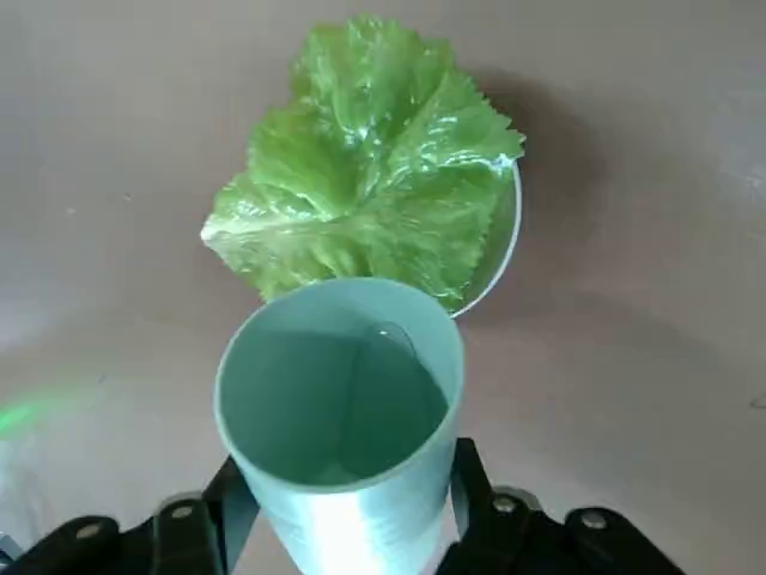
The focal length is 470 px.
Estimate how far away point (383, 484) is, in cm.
10.3
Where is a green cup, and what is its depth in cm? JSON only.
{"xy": [340, 406], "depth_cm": 17.4}
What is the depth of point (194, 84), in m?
0.30
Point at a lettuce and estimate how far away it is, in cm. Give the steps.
Pixel: (365, 180)
Opposite edges: (263, 118), (508, 260)
Size in the image = √((508 - 263)² + (260 - 118)²) = 283 px
Actual size ≈ 12.3 cm
Depth = focal length · actual size / size in the image = 470 · 12.3 / 283 = 20.4 cm
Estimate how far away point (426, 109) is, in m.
0.17
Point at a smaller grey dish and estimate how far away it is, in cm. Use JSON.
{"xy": [511, 244], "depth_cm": 19.1}
